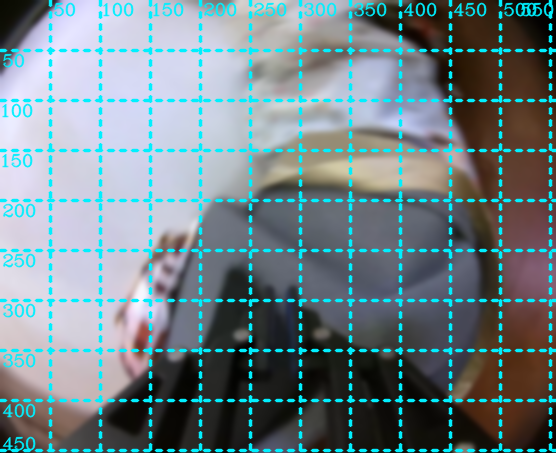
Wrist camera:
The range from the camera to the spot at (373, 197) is 24 centimetres.
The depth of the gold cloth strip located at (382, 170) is 22 centimetres.
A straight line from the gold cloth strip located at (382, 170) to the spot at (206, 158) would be 57 centimetres long.
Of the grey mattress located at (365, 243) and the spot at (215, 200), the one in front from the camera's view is the grey mattress located at (365, 243).
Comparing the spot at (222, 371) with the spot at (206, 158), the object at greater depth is the spot at (206, 158).
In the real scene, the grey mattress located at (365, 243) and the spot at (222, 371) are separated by 20 centimetres, point to point.
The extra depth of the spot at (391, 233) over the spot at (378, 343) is 9 centimetres.
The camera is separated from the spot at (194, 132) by 60 centimetres.
